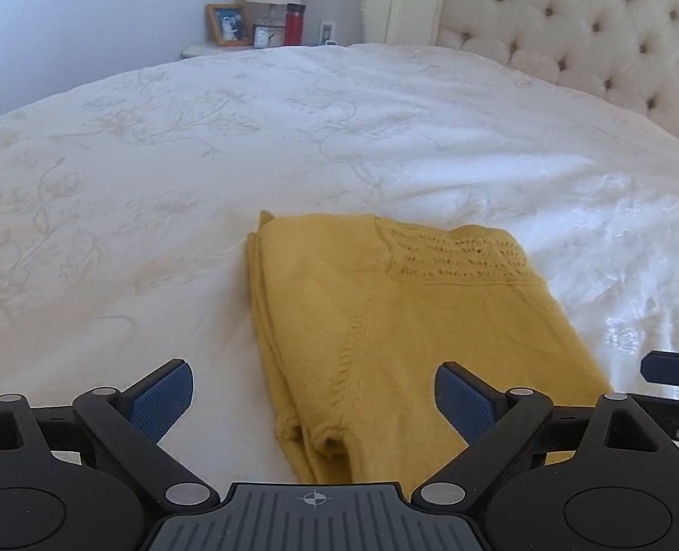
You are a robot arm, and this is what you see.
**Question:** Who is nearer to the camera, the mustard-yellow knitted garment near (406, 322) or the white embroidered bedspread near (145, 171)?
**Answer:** the mustard-yellow knitted garment

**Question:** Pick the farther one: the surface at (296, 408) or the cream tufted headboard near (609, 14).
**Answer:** the cream tufted headboard near (609, 14)

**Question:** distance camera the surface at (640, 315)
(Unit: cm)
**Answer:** about 32.7 cm

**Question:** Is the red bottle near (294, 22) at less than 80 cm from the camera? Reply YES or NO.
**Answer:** NO

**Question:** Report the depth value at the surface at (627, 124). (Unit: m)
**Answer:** about 0.807 m

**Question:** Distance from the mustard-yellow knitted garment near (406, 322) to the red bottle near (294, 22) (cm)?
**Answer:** about 124.1 cm

